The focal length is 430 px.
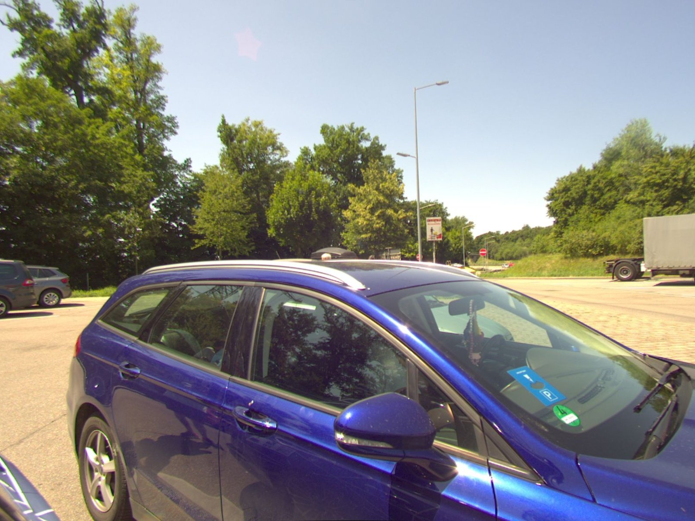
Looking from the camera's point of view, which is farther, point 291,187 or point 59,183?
point 291,187

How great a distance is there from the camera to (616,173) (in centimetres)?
4666

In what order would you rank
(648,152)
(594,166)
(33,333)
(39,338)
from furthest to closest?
(594,166), (648,152), (33,333), (39,338)

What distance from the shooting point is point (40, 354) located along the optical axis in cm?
757

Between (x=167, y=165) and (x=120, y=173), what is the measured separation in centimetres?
914

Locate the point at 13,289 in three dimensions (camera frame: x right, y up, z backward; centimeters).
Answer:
(-997, -84, -1309)

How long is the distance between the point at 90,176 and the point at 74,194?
4.66 m

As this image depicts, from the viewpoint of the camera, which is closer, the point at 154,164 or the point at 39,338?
the point at 39,338

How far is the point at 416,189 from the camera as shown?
27042 mm

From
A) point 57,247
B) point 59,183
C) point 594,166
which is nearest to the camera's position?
point 59,183

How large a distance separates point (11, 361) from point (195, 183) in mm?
37527

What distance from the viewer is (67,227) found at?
2616 cm

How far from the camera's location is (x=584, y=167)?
172ft

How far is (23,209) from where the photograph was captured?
79.7 ft

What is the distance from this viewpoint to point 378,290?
2.51 m

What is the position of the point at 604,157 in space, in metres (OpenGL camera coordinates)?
(28.84, 11.18, -48.19)

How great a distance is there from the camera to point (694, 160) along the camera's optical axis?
41397 millimetres

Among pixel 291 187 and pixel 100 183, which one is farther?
pixel 291 187

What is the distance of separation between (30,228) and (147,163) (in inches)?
509

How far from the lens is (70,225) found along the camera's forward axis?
2491 cm

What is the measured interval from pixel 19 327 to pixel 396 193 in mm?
17945

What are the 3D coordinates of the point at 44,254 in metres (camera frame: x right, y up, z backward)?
(-16.77, 0.35, -24.22)

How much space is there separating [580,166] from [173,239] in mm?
42789
